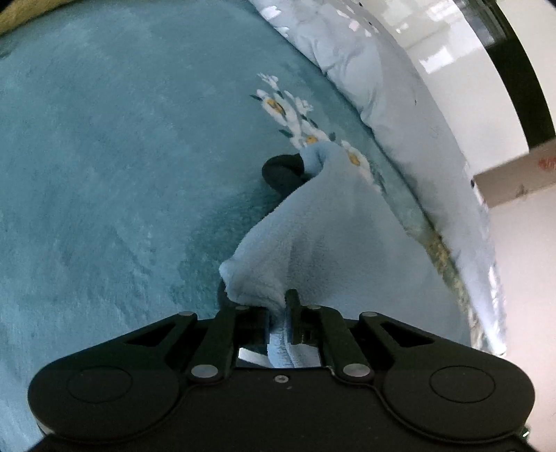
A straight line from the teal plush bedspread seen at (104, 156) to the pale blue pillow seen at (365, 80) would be 40 cm long.
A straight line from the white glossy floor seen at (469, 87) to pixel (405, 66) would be 79 cm long.
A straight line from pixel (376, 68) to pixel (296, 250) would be 39 cm long.
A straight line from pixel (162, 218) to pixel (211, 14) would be 32 cm long.
